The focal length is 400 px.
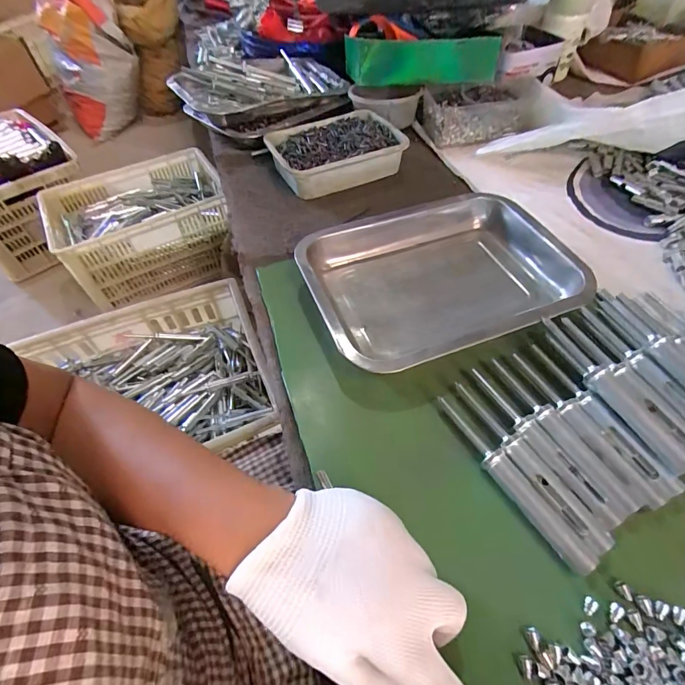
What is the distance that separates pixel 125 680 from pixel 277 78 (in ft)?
2.568

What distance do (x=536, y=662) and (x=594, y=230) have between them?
432 millimetres

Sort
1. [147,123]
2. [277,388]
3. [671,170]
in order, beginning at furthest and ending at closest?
[147,123]
[671,170]
[277,388]

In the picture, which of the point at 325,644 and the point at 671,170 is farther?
the point at 671,170

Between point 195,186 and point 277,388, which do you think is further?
point 195,186

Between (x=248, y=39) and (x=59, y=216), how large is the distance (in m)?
0.719

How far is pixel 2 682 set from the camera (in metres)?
0.144

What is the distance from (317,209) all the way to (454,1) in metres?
0.389

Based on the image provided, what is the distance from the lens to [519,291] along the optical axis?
0.423m

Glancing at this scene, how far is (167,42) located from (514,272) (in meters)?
1.485

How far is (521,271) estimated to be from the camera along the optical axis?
1.413 feet

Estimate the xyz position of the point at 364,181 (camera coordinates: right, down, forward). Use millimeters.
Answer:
(30, -222, 551)

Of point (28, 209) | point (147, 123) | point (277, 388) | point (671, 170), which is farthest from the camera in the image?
point (147, 123)

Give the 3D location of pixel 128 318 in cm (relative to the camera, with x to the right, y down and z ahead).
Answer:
(-41.7, -4.6, 78.0)

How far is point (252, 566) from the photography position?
8.21 inches

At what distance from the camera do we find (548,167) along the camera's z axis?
55.3 centimetres

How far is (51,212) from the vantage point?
1.085 m

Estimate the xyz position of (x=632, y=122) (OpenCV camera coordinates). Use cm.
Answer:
(32.8, -24.9, 45.2)

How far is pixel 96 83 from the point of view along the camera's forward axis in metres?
1.490

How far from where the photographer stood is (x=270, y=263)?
0.457m

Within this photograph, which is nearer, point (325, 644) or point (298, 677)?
point (325, 644)

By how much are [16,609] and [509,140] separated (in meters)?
0.645

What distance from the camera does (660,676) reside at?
0.224 meters
